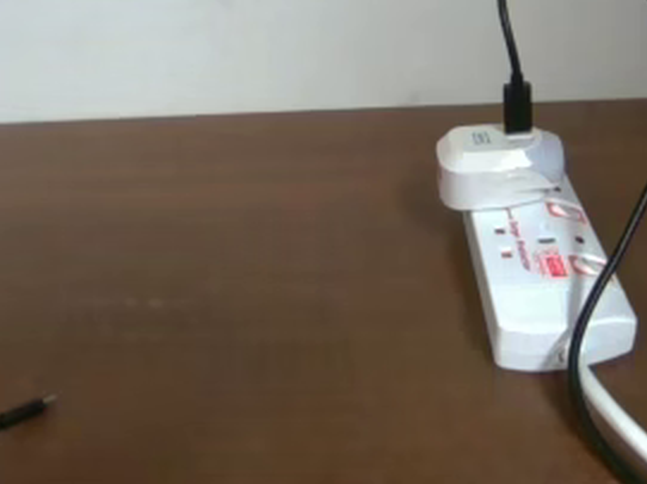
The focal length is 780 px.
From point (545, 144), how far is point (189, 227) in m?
0.219

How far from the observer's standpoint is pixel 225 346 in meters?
0.386

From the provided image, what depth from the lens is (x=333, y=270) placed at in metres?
0.433

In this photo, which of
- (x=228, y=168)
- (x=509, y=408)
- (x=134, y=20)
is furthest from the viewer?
(x=134, y=20)

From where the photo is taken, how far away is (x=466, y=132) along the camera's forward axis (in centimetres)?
44.4

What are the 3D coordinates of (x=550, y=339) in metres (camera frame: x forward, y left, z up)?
(0.348, -0.102, -0.043)

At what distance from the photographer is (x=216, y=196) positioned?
51.4 cm

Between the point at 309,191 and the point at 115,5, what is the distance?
0.724ft

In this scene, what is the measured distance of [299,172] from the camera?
1.760 feet

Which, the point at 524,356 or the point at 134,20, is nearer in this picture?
the point at 524,356

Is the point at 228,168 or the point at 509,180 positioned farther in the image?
the point at 228,168

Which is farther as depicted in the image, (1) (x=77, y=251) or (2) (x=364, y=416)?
(1) (x=77, y=251)

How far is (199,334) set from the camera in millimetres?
395

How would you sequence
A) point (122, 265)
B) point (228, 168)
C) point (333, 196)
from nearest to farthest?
point (122, 265), point (333, 196), point (228, 168)

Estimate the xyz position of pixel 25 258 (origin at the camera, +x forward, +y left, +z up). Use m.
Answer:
(0.464, 0.176, -0.009)

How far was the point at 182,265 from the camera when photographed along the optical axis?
17.64 inches

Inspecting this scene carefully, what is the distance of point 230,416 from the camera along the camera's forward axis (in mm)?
347

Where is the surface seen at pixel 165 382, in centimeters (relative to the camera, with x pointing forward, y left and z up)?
(36.8, 7.3, -6.5)

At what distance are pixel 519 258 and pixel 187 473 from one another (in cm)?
18.6

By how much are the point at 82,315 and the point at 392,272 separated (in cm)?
16.7

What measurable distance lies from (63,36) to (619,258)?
442 millimetres

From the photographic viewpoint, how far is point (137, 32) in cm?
59.4

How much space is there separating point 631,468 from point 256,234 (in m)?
0.248
